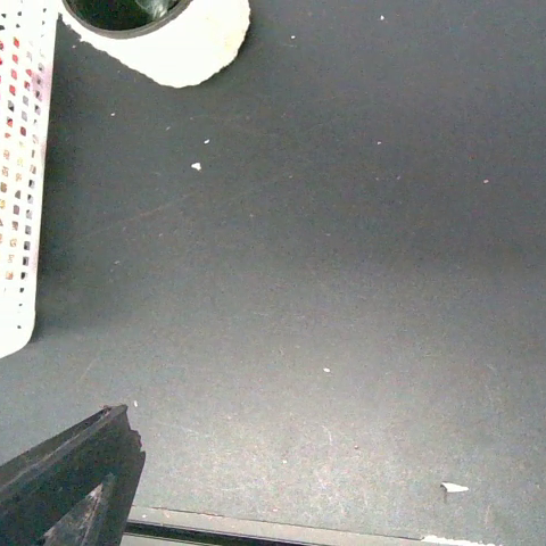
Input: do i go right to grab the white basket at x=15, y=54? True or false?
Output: False.
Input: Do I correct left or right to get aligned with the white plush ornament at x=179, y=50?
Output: Left.
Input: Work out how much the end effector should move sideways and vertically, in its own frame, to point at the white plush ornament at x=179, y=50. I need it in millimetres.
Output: Left 98 millimetres and up 77 millimetres.
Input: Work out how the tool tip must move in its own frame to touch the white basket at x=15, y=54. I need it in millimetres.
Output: Left 223 millimetres, up 76 millimetres and forward 255 millimetres.
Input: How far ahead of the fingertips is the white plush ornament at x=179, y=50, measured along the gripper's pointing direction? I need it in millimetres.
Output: Around 217 millimetres.
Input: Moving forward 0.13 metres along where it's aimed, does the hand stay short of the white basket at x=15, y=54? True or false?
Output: True.
